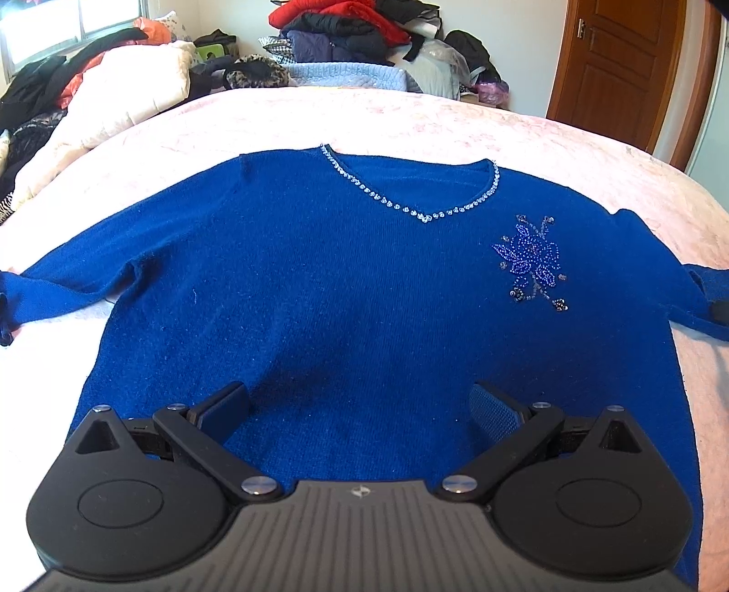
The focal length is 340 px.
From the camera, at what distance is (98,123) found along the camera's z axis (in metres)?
0.45

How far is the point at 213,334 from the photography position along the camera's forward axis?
17.8 cm

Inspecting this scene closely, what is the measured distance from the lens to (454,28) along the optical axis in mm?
1514

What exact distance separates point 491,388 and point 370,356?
2.81 inches

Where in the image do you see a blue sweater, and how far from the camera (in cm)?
(346, 291), 20.2 cm

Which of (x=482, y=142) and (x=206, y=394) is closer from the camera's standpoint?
(x=206, y=394)

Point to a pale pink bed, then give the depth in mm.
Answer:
(410, 122), 439 mm

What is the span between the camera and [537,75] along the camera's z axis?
157.9 centimetres

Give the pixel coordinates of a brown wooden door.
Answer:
(611, 68)

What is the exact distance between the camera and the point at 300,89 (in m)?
0.57

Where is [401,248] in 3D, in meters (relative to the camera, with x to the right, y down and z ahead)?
(0.028, -0.037, 0.231)

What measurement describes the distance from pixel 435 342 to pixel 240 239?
0.15 metres

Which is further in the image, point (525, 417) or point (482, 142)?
point (482, 142)

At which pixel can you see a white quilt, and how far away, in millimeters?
(114, 95), 441 millimeters

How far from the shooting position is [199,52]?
162.3cm

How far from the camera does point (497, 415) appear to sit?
105 mm

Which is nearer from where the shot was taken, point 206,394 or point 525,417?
point 525,417

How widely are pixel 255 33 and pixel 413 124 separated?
2.34 meters

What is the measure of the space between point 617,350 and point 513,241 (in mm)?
115

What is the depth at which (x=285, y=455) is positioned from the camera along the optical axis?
13.7 centimetres

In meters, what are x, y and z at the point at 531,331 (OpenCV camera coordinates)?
(0.102, 0.017, 0.185)
